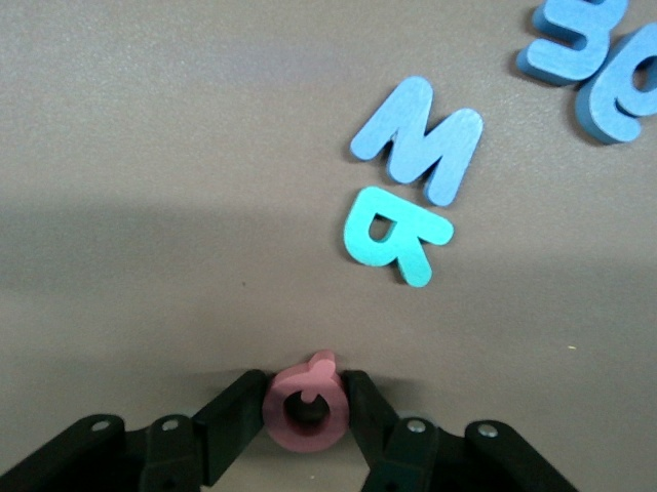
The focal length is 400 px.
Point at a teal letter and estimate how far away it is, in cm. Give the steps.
Position in the image: (414, 224)
Edges: (349, 215), (423, 250)
Apparent span = sqrt((423 - 349)^2 + (250 - 215)^2) = 82 px
Physical span ≈ 2.7 cm
Depth = focal length * physical span / apparent span = 400 * 2.7 / 82 = 13.2 cm
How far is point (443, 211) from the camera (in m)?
0.138
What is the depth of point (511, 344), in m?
0.147
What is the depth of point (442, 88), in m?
0.131
